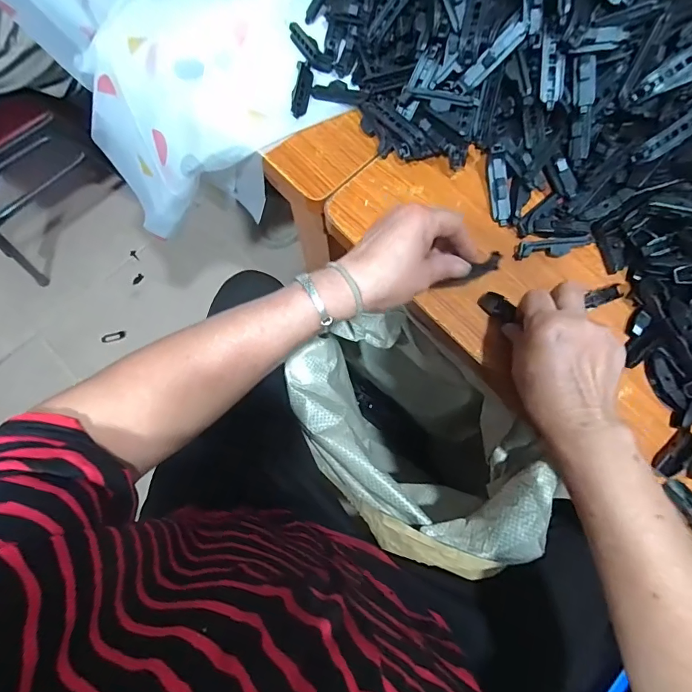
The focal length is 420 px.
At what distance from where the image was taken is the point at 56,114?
2.586ft

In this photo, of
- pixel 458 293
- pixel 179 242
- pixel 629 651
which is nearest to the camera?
pixel 629 651

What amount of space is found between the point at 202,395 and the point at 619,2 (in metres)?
0.47

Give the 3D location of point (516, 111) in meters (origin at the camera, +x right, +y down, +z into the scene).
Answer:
(0.169, -0.232, 0.416)

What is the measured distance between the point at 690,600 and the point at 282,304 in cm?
31.0

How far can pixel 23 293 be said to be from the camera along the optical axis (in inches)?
39.89

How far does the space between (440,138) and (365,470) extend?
0.36 m

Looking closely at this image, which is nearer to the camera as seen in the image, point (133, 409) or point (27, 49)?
point (133, 409)

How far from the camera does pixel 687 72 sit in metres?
0.37

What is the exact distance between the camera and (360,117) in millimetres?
455

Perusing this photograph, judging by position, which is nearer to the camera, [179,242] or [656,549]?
[656,549]

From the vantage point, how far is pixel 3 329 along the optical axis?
3.273ft

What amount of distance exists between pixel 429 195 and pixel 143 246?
0.86m

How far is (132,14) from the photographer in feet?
1.53

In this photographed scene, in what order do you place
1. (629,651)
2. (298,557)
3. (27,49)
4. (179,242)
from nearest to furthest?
(629,651) → (298,557) → (27,49) → (179,242)

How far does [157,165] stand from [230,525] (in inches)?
16.55

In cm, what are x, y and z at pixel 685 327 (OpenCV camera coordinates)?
(29.7, -1.6, 36.7)

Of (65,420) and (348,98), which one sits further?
(348,98)

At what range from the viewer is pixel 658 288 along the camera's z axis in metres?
0.38

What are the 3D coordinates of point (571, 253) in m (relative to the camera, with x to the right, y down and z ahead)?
(0.224, -0.092, 0.416)

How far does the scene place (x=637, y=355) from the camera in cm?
38.5

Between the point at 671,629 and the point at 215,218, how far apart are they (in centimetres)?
105.8

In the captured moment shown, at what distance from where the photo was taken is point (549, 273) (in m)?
0.41
